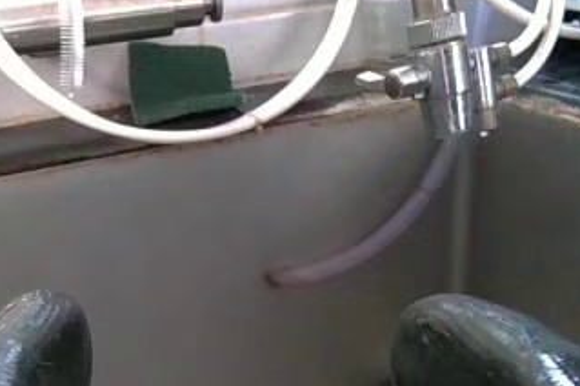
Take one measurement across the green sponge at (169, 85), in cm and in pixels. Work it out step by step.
Real size ≈ 6.2 cm
Endpoints: (130, 85), (233, 85)
Apparent size = 233 - 130 = 103 px
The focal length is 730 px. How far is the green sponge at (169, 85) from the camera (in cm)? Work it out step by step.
Depth = focal length * real size / apparent size = 730 * 6.2 / 103 = 43.9 cm
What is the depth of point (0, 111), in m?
0.438
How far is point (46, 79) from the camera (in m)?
0.394
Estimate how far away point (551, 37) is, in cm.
34.3
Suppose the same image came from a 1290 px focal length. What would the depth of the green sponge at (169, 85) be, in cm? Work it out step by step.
Depth = focal length * real size / apparent size = 1290 * 6.2 / 103 = 77.7 cm
